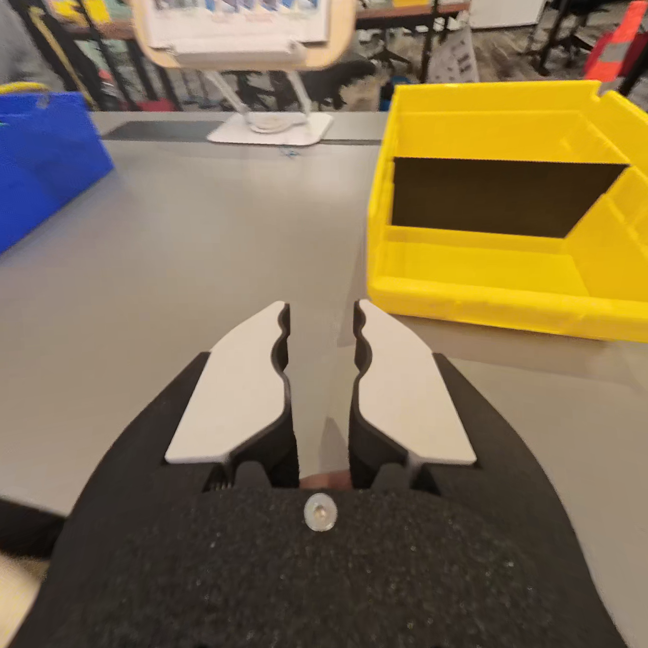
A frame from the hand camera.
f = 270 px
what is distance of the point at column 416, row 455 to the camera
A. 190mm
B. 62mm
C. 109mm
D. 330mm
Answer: B
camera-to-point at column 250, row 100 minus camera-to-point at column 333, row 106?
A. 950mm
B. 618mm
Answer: A
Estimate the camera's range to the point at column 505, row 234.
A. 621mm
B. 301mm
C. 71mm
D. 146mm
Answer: B
